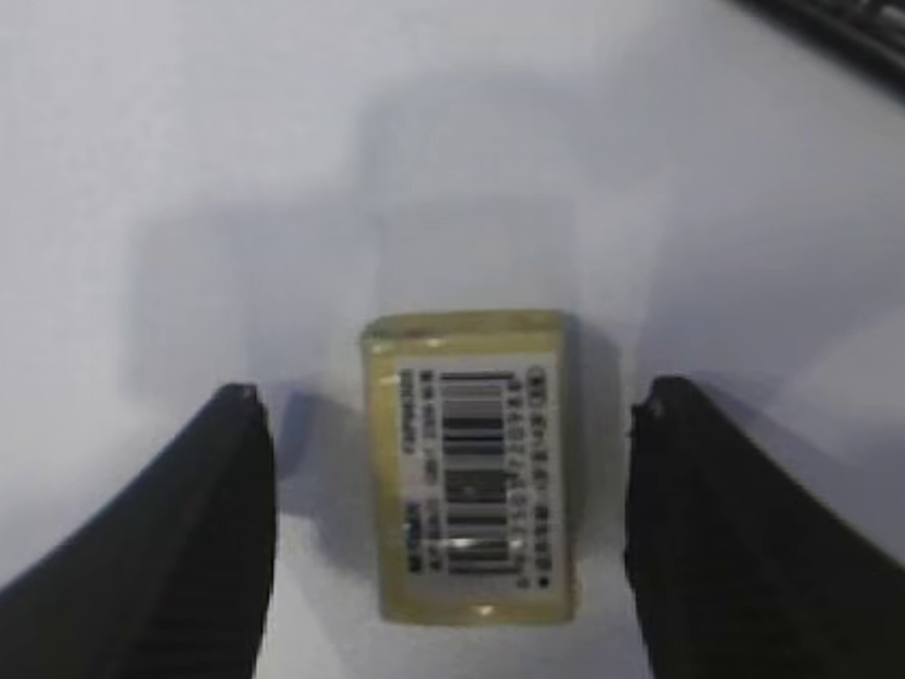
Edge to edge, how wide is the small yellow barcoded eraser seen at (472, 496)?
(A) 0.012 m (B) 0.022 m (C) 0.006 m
(B)
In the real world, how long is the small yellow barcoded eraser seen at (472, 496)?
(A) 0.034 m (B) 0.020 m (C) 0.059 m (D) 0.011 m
(A)
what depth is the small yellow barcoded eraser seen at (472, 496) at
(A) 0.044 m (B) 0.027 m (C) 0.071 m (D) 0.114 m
(D)
